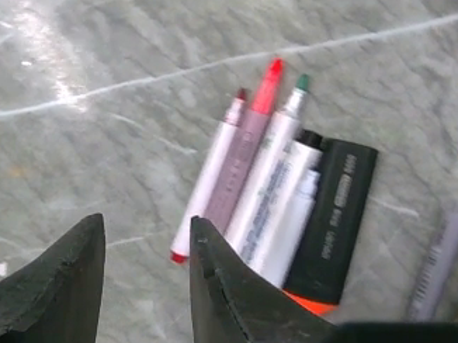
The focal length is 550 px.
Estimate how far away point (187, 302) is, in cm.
27.5
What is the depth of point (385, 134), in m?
0.251
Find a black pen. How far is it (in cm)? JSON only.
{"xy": [335, 212], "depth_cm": 24.5}
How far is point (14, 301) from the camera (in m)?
0.088
